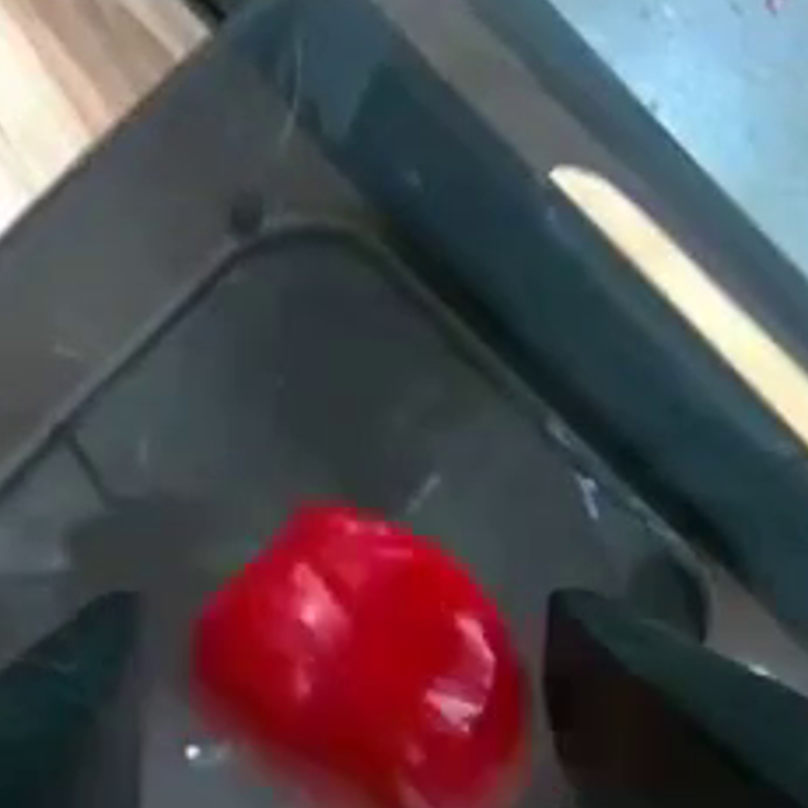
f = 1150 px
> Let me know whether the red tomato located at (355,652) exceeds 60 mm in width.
No
